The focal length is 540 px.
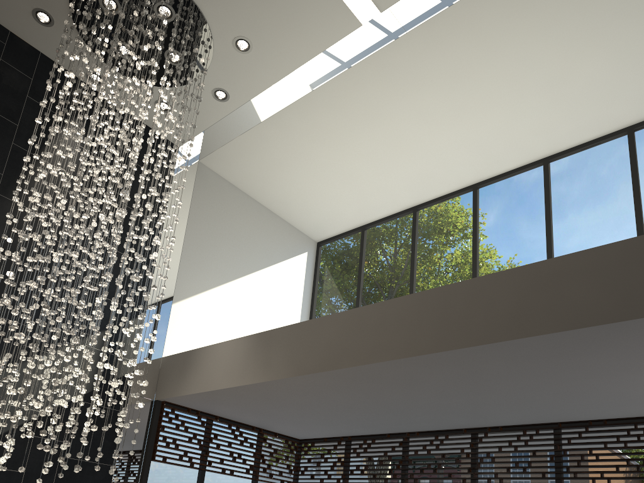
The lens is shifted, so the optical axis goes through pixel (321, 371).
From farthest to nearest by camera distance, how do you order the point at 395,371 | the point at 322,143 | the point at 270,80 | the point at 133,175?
the point at 322,143 > the point at 270,80 > the point at 133,175 > the point at 395,371

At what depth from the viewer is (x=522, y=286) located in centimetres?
345

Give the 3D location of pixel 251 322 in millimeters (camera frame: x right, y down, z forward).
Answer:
(-939, -648, 7199)

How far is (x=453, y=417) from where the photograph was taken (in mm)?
5461

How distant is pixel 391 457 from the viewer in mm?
6469

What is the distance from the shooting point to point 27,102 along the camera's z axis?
5.30m

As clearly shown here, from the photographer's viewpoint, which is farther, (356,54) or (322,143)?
(322,143)

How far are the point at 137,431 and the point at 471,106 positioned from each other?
4627 millimetres

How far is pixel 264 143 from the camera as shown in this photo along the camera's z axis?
21.2 feet

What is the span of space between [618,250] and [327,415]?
3428 mm

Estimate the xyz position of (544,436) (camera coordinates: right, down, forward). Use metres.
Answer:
(2.22, 0.65, 5.39)

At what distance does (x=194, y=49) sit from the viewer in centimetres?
486

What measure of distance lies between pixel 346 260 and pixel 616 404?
4484 mm

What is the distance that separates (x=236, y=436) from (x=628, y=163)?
206 inches

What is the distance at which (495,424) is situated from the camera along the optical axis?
18.3 feet

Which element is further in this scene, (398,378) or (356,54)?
(356,54)

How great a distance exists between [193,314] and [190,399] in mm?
1238

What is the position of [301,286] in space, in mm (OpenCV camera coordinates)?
(-304, -1270, 8075)

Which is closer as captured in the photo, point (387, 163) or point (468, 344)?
point (468, 344)

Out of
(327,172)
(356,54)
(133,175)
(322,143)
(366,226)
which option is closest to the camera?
(133,175)

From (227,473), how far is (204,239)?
291cm

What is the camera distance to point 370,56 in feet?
17.0

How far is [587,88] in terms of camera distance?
531 centimetres
